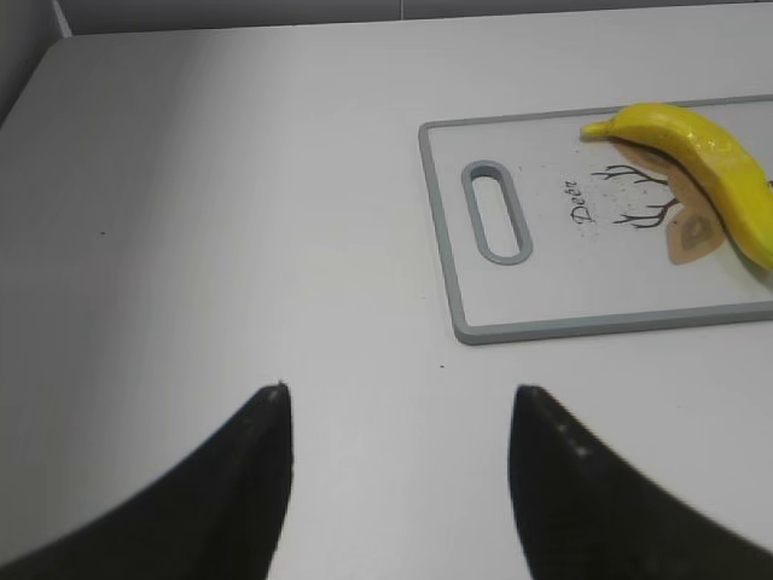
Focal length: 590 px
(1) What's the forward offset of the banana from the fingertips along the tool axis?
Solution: approx. 12.9 inches
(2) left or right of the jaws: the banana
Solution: right
